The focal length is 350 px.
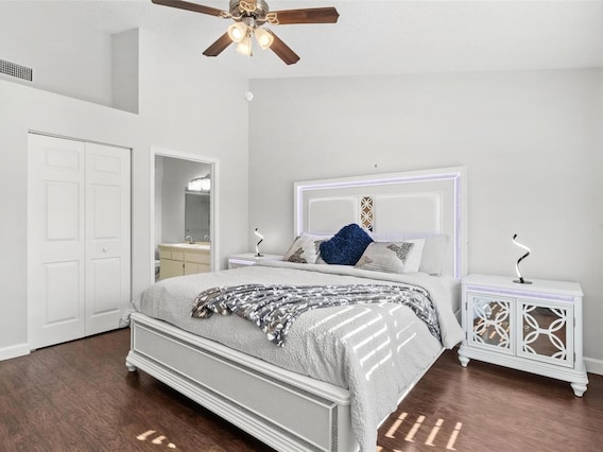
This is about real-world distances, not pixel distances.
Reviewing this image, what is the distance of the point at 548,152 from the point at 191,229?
5.28 metres

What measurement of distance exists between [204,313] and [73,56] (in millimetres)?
3471

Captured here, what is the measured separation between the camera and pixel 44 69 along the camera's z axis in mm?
3594

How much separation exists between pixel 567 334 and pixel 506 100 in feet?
6.51

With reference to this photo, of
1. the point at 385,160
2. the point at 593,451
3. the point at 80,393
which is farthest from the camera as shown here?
the point at 385,160

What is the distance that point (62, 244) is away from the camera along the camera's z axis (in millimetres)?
3362

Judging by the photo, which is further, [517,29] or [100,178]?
[100,178]

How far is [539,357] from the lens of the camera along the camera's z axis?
2582mm

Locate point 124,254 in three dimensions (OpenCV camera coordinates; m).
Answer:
(-1.94, 0.31, 3.83)

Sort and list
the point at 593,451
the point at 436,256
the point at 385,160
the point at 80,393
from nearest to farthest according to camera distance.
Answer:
the point at 593,451, the point at 80,393, the point at 436,256, the point at 385,160

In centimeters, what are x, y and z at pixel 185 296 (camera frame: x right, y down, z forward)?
(-78, 47, 234)

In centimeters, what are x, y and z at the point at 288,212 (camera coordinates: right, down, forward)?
(-18, -18, 474)

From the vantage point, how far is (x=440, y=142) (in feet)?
11.4

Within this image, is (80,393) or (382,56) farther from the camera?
(382,56)

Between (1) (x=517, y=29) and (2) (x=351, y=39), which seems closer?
(1) (x=517, y=29)

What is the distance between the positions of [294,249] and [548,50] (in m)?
2.76

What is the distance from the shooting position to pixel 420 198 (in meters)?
3.56

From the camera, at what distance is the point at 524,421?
2.08m

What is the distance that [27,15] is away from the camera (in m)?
3.45

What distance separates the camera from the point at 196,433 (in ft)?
6.41

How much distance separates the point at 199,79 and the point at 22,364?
3.57 metres

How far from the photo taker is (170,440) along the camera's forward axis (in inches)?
74.1

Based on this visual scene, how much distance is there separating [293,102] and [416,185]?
2.03 meters
